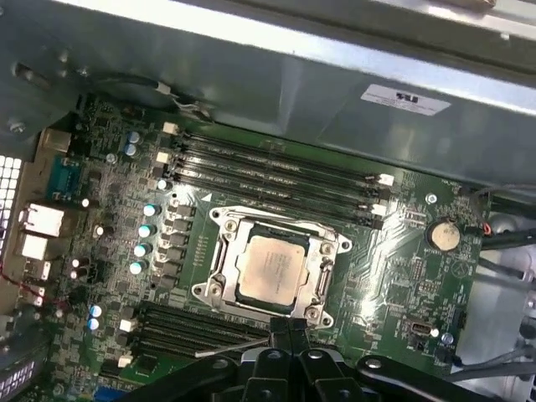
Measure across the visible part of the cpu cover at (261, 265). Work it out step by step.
Actual size ≈ 8.3 cm
Endpoints: (213, 255), (330, 281)
Apparent size = √((330 - 213)² + (281 - 255)²) = 120 px
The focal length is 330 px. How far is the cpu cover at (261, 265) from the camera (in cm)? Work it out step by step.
Depth = focal length × actual size / apparent size = 330 × 8.3 / 120 = 22.8 cm
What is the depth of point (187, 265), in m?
0.236
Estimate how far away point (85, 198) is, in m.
0.235
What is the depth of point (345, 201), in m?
0.233
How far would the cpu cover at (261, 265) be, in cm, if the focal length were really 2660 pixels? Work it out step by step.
Depth = focal length × actual size / apparent size = 2660 × 8.3 / 120 = 184.0 cm
